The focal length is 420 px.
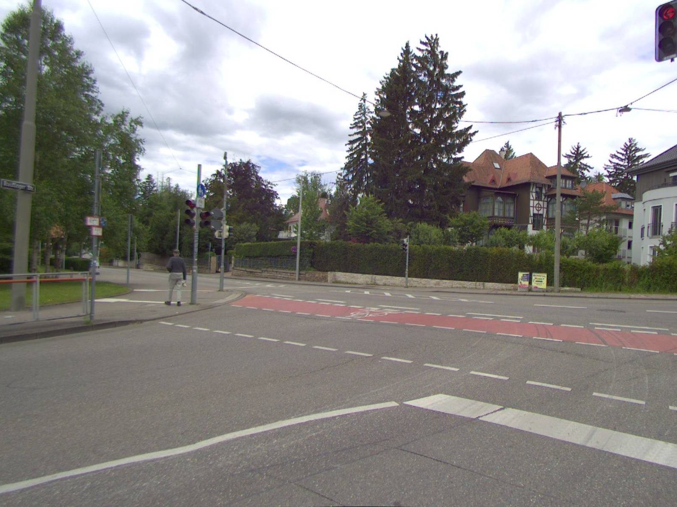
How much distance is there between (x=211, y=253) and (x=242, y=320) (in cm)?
4248

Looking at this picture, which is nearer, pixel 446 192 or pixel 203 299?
pixel 203 299

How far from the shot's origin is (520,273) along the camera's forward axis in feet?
79.4

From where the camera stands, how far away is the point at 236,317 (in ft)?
33.6

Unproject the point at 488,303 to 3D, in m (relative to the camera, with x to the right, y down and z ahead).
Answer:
(4.89, 1.57, 13.28)

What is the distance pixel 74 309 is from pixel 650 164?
42.9 m

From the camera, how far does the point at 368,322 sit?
30.4 ft

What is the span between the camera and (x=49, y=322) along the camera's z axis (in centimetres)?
902

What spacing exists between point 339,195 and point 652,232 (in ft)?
125

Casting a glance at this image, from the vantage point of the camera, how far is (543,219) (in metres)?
50.1

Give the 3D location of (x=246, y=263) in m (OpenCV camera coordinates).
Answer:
(-9.19, 1.00, 42.37)

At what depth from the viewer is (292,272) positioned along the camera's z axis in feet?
118

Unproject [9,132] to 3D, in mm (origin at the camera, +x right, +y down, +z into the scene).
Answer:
(-14326, -5060, 19234)

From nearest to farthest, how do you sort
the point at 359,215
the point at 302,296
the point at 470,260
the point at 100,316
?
the point at 100,316 → the point at 302,296 → the point at 470,260 → the point at 359,215

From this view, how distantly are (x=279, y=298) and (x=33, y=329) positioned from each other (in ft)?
23.3

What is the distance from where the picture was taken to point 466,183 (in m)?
53.3

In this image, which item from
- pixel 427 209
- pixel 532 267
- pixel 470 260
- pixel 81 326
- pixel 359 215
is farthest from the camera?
pixel 427 209

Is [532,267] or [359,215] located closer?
[532,267]

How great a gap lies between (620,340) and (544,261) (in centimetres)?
1928

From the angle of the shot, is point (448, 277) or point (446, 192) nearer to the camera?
point (448, 277)

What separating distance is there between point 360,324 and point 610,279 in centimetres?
2096

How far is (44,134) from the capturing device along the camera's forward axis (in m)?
18.5

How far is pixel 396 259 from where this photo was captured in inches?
1183
